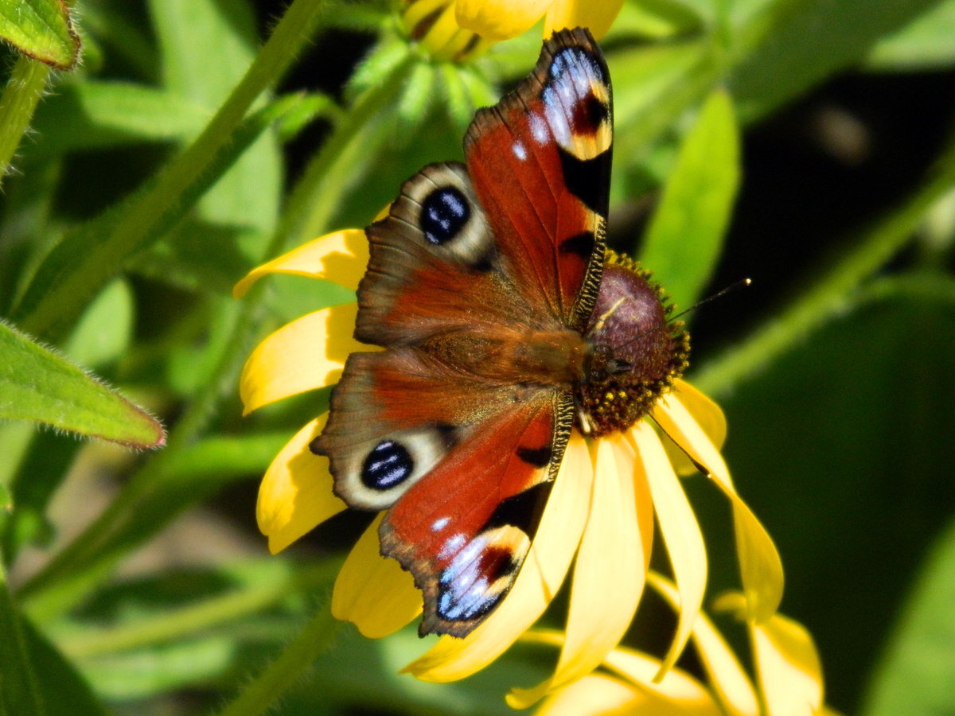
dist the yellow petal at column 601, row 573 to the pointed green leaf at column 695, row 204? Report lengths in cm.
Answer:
Roughly 6.1 cm.
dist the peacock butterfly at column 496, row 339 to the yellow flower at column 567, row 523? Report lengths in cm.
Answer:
The distance is about 1.8 cm.
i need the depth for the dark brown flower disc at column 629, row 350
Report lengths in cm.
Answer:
I'd say 17.4 cm.
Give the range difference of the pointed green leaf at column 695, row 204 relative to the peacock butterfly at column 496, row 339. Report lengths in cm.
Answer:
Approximately 4.0 cm.
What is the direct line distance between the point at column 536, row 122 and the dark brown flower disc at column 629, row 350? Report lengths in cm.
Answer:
Just about 2.5 cm.
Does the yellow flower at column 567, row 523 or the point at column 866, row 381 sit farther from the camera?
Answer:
The point at column 866, row 381, it's more distant.
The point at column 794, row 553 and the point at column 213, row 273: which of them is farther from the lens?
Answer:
The point at column 794, row 553 is the more distant one.
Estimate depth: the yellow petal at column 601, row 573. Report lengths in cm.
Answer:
Approximately 16.4 cm.
